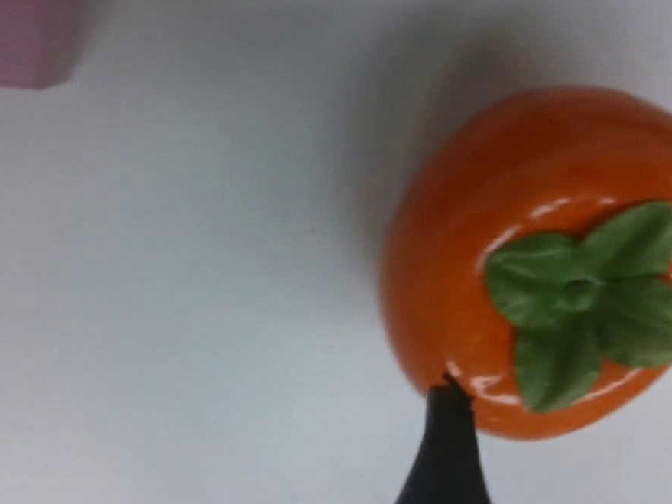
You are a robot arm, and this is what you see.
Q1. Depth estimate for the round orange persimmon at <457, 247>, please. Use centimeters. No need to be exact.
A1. About 14 cm.

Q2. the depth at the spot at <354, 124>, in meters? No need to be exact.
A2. The depth is 0.19 m.

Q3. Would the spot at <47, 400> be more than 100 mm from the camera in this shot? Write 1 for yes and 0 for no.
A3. 1

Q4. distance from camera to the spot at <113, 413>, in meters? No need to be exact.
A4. Its depth is about 0.21 m.

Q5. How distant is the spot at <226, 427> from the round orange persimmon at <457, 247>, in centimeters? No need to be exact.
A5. Just about 11 cm.

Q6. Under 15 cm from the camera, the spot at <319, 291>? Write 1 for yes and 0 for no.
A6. 0

